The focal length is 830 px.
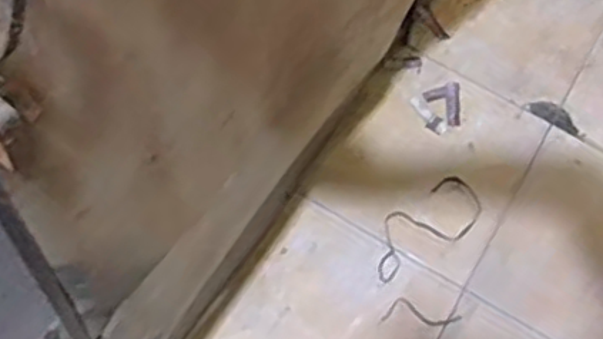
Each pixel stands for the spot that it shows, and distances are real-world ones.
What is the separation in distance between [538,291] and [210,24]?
3.163 ft

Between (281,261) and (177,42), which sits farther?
(281,261)

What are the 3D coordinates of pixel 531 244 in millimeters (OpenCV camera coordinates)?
(413, 133, 1483)

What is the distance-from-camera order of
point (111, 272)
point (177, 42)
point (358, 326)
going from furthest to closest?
point (358, 326), point (111, 272), point (177, 42)

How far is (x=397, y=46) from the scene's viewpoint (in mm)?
1649

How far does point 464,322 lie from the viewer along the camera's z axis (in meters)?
1.42

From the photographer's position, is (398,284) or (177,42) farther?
(398,284)

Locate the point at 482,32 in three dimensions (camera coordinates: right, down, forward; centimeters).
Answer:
(37.1, -28.1, 167.0)

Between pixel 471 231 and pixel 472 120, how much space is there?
0.24m

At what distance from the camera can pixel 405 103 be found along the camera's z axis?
1611mm

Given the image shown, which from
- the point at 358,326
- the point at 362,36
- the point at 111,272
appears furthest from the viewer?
the point at 358,326

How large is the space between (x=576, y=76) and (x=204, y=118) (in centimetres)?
109.9

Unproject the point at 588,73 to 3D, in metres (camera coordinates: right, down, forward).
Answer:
(0.586, -0.196, 1.661)

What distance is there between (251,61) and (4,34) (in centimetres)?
37.8

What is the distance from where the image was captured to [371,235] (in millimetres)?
1472

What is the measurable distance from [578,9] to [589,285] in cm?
68.6

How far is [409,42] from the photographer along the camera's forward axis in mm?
1667

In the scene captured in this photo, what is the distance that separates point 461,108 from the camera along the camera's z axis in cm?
160.8

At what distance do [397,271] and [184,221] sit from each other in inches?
27.11

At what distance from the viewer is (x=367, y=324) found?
1.41 meters

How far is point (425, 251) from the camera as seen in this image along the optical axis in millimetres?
1465

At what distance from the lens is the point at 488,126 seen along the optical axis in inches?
62.75

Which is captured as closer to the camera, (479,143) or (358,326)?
(358,326)
